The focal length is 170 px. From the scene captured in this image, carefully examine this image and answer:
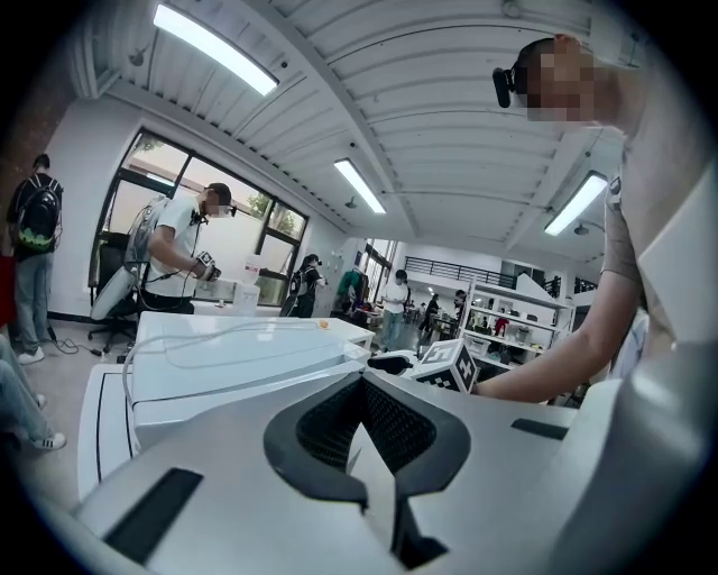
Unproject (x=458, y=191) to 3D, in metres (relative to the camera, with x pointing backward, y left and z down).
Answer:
(-2.054, -1.426, -1.412)

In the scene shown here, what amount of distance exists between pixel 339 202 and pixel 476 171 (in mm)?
2633

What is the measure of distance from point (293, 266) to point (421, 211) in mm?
3026

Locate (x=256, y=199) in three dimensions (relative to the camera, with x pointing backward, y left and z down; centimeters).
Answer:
(-269.5, 194.3, -169.3)

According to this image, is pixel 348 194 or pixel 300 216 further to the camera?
pixel 300 216

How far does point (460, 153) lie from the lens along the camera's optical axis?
1416 mm

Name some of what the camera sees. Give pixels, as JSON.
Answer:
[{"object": "microwave", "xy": [223, 361]}]

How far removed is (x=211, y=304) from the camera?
2231 millimetres

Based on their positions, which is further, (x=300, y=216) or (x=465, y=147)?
(x=300, y=216)

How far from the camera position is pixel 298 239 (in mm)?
3786

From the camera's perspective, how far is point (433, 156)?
5.266ft

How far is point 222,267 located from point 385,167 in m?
3.079

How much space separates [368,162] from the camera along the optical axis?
2.006 metres

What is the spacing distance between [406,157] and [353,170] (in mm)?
695

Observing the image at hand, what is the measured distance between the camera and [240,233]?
8.691 ft

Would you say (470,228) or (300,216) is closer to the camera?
(470,228)

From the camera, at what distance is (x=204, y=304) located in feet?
7.162

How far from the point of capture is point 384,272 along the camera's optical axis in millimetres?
4986
